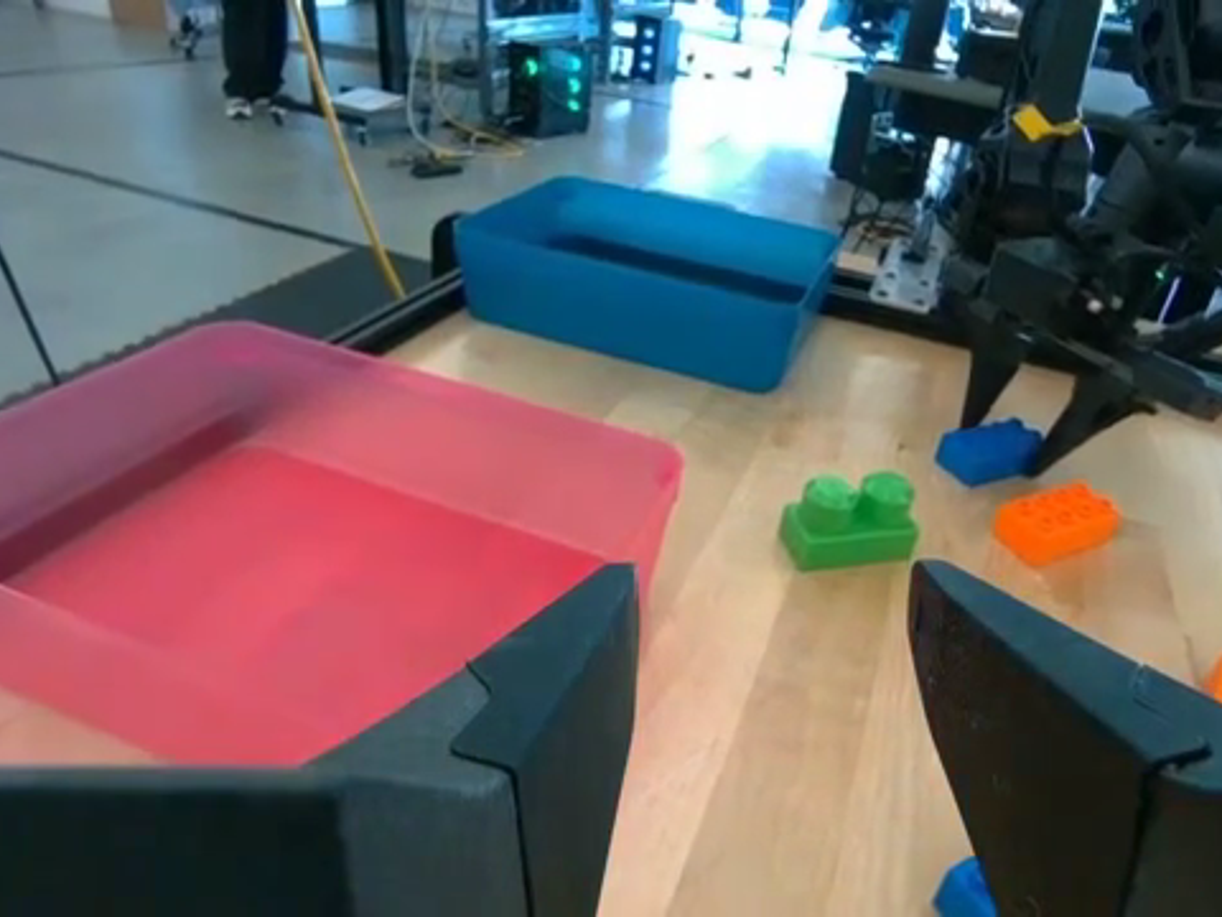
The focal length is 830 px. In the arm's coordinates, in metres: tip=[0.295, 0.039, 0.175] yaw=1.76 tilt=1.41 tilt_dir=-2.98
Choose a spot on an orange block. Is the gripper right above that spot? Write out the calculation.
Orange block: pixel (1060, 520)
Spot straight below the gripper: below the image
Offset right in the image ≈ 0.208 m
Offset up in the image ≈ 0.284 m
Image right, in the arm's axes = (cos(yaw), sin(yaw)) = (cos(1.76), sin(1.76)) = (-0.188, 0.982)
Image up, in the arm's axes = (-sin(yaw), cos(yaw)) = (-0.982, -0.188)
Move = offset right * image right + offset up * image up = 0.208 * (-0.188, 0.982) + 0.284 * (-0.982, -0.188) = (-0.318, 0.151) m
Target = tip + move = (0.295, 0.039) + (-0.318, 0.151) = (-0.023, 0.190) m
Length of the move = sqrt((-0.318)^2 + 0.151^2) = 0.352 m
Lined up (within 0.02 m)? 0.352 >= 0.02, so no
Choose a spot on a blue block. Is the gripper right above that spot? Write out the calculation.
Blue block: pixel (986, 457)
Spot straight below the gripper: below the image
Offset right in the image ≈ 0.186 m
Offset up in the image ≈ 0.346 m
Image right, in the arm's axes = (cos(yaw), sin(yaw)) = (cos(1.76), sin(1.76)) = (-0.188, 0.982)
Image up, in the arm's axes = (-sin(yaw), cos(yaw)) = (-0.982, -0.188)
Move = offset right * image right + offset up * image up = 0.186 * (-0.188, 0.982) + 0.346 * (-0.982, -0.188) = (-0.375, 0.118) m
Target = tip + move = (0.295, 0.039) + (-0.375, 0.118) = (-0.080, 0.157) m
Length of the move = sqrt((-0.375)^2 + 0.118^2) = 0.393 m
Lined up (within 0.02 m)? 0.393 >= 0.02, so no
